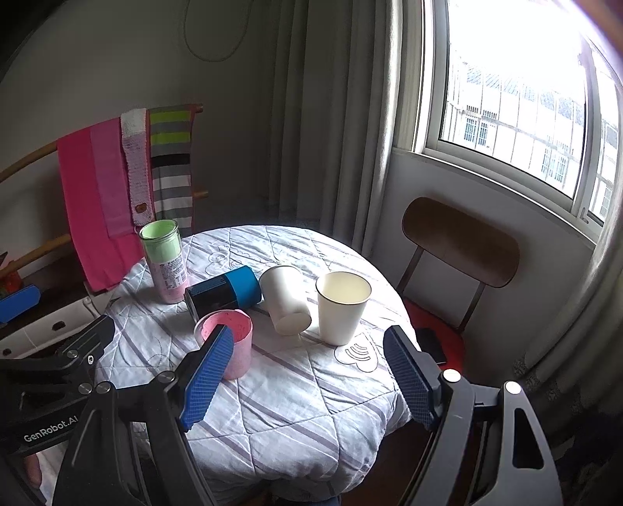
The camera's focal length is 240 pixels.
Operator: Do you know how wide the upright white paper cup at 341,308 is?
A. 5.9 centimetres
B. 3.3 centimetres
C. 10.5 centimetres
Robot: A
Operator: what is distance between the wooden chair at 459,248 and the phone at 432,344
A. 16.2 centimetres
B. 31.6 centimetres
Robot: B
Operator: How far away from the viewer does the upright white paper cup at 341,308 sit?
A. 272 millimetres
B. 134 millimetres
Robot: A
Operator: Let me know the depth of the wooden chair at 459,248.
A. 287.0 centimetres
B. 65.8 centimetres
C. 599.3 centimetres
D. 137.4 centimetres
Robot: B
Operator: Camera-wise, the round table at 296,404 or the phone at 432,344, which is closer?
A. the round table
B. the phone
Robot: A
